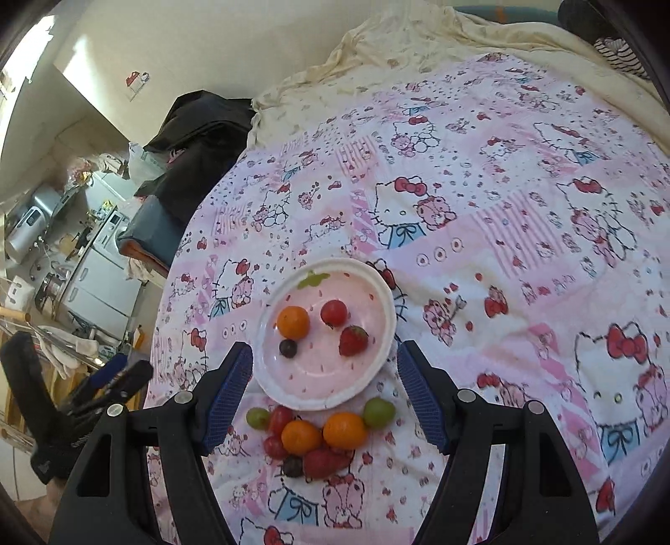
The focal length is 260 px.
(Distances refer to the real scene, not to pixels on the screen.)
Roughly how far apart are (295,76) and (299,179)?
3.584 ft

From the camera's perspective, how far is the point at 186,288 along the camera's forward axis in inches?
19.13

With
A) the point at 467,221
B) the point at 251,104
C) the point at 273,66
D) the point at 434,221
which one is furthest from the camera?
the point at 251,104

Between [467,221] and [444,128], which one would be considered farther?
[444,128]

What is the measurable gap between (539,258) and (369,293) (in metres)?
0.20

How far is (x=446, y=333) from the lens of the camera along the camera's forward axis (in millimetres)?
238

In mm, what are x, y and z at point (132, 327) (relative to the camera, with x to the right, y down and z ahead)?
(-1899, 483, 2010)

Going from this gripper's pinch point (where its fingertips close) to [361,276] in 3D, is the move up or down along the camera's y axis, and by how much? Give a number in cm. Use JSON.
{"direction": "up", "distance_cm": 3.9}

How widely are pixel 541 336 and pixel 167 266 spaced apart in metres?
0.73

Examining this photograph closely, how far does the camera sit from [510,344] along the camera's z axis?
18.8 centimetres

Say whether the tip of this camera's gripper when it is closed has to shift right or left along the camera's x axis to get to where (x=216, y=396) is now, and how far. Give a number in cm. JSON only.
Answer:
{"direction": "left", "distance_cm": 3.8}

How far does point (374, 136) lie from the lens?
1.522 ft

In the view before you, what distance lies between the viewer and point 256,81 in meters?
1.15

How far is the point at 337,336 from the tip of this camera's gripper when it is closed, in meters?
0.19

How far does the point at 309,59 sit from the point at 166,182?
111.1 centimetres

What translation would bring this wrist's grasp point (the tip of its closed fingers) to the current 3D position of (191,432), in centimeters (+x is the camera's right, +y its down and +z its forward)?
(-4.2, 1.0, -6.8)

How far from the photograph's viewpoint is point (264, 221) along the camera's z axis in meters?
0.51

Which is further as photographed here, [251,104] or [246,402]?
[251,104]

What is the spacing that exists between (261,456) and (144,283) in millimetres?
2844

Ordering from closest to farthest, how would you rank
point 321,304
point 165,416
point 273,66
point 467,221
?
point 165,416, point 467,221, point 321,304, point 273,66

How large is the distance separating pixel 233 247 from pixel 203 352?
0.23 m

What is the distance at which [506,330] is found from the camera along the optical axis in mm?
196

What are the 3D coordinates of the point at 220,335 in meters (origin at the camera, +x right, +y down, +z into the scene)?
(-0.170, 0.092, 0.392)

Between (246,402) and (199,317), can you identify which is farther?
(199,317)

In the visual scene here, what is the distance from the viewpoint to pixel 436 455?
16.8 centimetres

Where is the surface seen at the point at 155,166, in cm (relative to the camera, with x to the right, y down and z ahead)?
(-78.2, -51.8, 92.4)

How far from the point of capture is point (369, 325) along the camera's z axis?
0.29m
